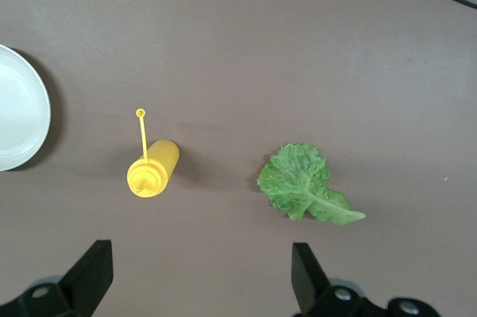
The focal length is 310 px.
Query: Taking min over x of the image's centre point and the yellow squeeze bottle at (x=149, y=173), which would be picked, the object or the centre?
Result: the object
Query: If you had to point to where the yellow squeeze bottle at (x=149, y=173) is, would you point right or left of centre?
Result: left
